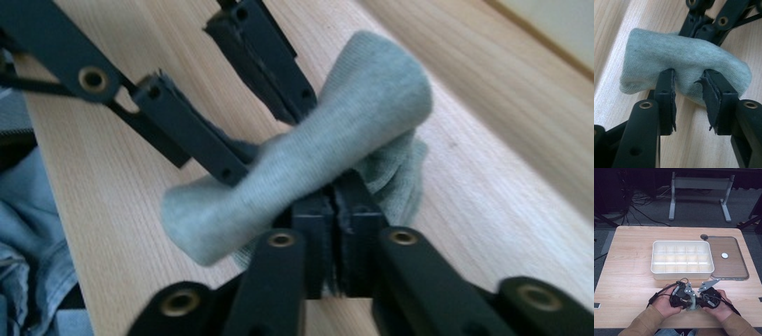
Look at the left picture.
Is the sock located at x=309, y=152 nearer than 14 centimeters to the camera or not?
Yes

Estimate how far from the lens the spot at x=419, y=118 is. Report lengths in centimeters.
Approx. 7.4 centimeters

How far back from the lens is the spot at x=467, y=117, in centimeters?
Approx. 12.2 centimeters

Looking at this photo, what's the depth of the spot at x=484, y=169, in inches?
Approx. 4.5 inches

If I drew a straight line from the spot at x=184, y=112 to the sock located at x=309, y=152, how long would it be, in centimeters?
Approx. 3.1 centimeters

